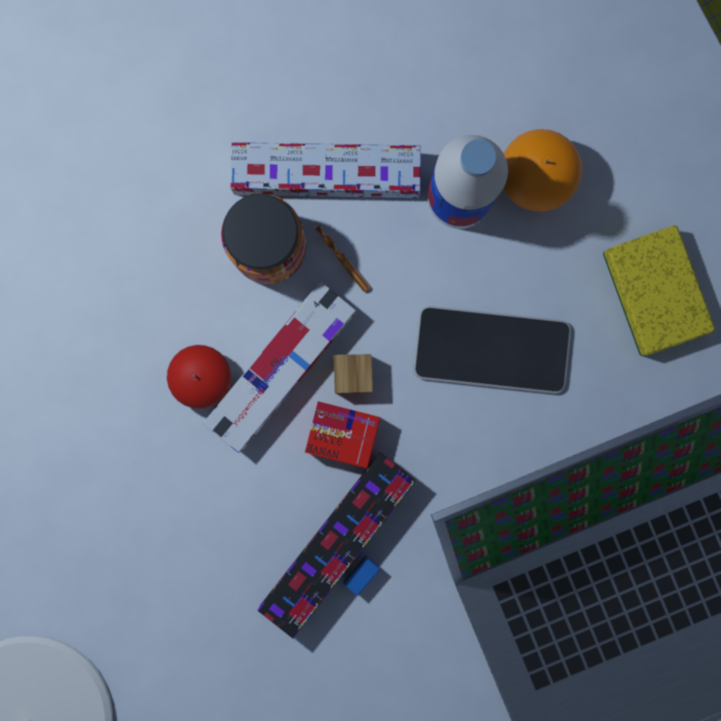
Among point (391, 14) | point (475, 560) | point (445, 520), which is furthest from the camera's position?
point (391, 14)

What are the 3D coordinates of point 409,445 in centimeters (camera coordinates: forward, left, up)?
(121.8, -5.0, -8.6)

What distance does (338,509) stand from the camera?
117.8cm

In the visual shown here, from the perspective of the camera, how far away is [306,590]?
3.853 ft

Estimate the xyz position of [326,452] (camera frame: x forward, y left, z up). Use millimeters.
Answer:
(1178, 34, -90)

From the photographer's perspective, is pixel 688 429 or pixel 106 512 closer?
pixel 688 429

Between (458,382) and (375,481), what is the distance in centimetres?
13.3

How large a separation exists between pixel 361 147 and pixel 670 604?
549mm

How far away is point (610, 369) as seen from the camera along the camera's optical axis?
4.010 feet

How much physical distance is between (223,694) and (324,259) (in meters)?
0.45

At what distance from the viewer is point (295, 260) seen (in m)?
1.15

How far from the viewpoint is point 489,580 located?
47.28 inches

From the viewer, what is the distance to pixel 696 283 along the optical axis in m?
1.20

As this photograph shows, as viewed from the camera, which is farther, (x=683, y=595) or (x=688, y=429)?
(x=683, y=595)

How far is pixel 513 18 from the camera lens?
4.059 ft

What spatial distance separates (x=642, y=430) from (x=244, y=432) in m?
0.39

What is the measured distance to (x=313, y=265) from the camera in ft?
4.02

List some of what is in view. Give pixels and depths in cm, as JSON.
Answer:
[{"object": "box", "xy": [325, 169], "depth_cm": 119.3}, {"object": "jar", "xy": [264, 238], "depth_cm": 111.7}]
